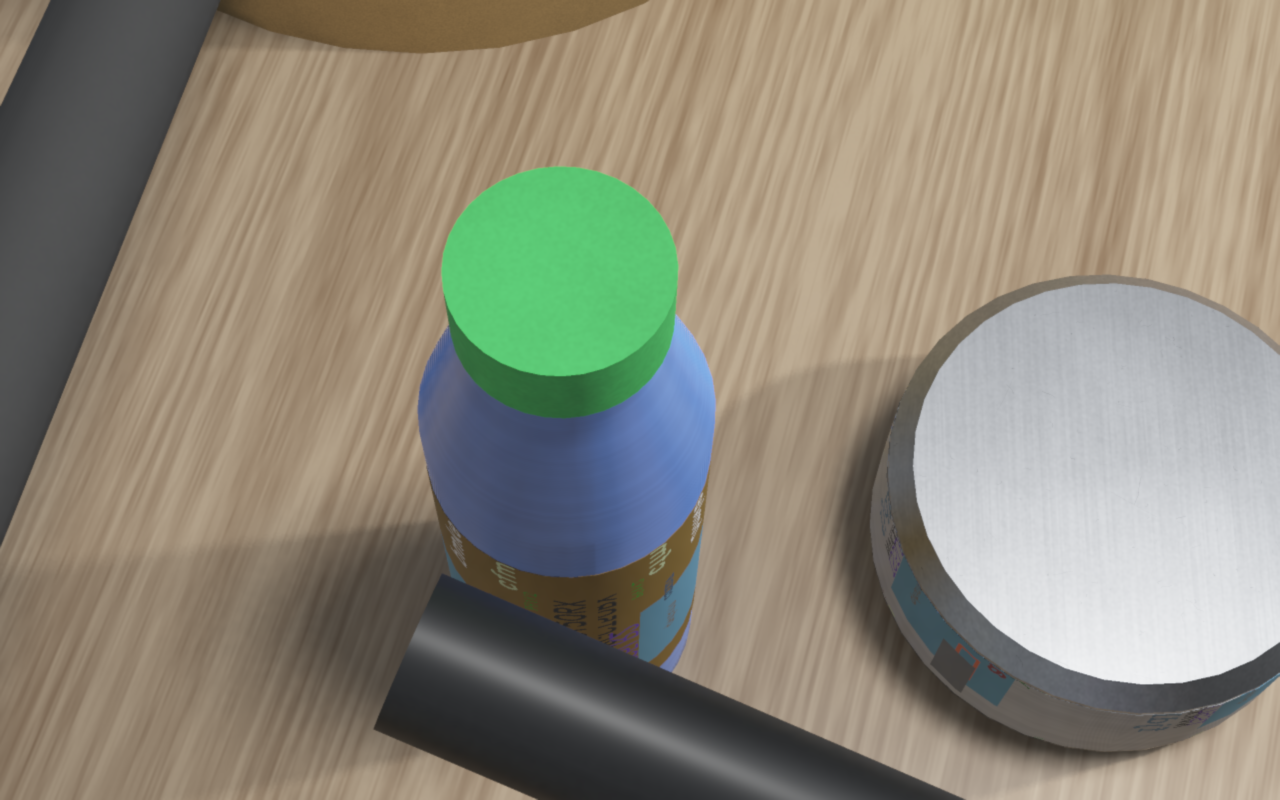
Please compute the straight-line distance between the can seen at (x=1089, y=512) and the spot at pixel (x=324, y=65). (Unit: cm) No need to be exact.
19 cm

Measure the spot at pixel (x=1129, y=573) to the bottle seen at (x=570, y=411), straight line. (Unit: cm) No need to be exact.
13 cm

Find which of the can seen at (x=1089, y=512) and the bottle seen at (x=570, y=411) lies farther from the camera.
the can

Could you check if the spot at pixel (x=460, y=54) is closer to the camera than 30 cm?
no

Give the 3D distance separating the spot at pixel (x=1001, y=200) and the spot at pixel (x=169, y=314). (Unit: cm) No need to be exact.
17 cm

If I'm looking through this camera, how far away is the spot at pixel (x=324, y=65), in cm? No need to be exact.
42 cm

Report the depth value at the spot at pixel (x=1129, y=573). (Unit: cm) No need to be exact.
34 cm

